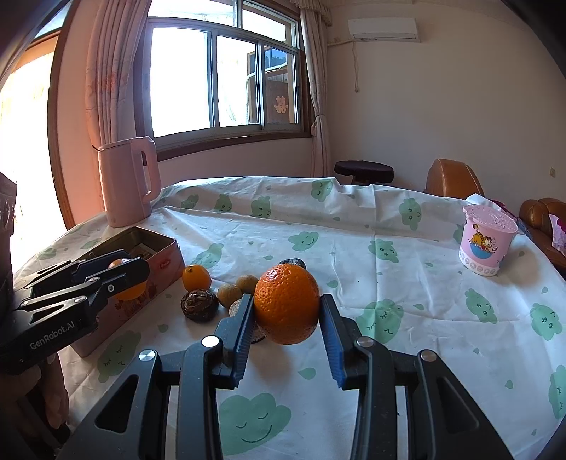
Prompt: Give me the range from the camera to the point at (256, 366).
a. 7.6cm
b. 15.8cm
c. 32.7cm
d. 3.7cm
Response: b

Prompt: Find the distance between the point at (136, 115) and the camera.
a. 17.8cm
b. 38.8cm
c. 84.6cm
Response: c

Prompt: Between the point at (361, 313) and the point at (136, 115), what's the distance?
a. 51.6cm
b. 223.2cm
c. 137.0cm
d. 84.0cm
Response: c

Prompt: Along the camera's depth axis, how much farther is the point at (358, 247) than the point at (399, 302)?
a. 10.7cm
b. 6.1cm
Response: a

